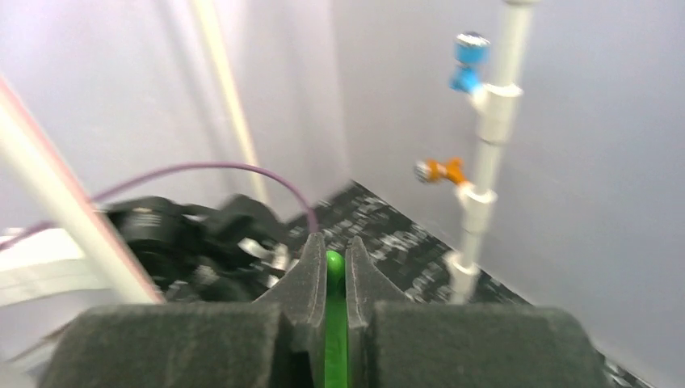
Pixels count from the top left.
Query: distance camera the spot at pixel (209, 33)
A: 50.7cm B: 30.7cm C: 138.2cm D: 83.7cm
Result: A
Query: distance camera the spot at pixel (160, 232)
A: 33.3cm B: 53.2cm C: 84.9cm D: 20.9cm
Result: A
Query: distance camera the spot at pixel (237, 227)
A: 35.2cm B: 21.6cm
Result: A
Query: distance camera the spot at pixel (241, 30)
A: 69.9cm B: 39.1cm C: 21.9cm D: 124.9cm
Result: A
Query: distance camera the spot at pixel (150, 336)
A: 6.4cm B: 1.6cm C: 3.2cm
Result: C
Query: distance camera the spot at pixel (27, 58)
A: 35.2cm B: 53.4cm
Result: B
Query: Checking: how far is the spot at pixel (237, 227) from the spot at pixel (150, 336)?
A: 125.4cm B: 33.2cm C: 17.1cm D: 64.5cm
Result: B
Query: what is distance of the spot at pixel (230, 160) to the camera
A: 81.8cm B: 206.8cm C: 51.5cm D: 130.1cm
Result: A
